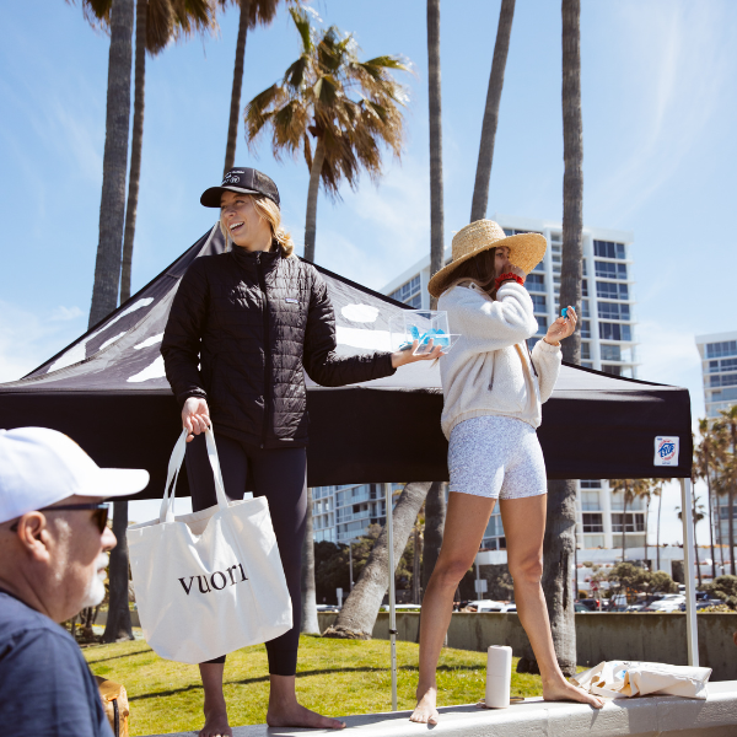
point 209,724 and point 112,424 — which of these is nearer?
point 209,724

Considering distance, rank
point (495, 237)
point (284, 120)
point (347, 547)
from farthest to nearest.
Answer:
point (347, 547) > point (284, 120) > point (495, 237)

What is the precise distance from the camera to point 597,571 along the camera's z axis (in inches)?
2963

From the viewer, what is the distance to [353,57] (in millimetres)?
18250

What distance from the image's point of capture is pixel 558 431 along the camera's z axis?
12.0ft

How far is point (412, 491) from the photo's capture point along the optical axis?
12.4m

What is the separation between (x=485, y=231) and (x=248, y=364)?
136 centimetres

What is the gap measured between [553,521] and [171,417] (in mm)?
6652

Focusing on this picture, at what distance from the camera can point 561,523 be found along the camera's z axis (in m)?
8.74

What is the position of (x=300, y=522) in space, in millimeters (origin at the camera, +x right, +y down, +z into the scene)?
(-253, 573, 2754)

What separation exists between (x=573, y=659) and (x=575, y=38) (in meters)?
7.89

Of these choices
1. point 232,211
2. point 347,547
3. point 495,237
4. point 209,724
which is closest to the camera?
point 209,724

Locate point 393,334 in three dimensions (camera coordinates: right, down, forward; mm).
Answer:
(95, -127, 2795)

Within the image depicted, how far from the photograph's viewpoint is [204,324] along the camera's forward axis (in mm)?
2842

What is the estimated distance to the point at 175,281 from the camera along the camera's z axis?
13.6ft

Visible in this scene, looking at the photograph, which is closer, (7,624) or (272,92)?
(7,624)

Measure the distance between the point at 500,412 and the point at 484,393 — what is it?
0.10 meters

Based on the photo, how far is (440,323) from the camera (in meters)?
2.77

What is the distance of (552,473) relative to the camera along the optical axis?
11.9ft

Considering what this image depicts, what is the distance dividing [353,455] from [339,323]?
84cm

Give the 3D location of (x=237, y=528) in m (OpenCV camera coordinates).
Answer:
(-0.41, 0.50, 2.31)

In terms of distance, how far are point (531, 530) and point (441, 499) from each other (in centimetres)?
915

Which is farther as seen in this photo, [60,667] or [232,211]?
[232,211]
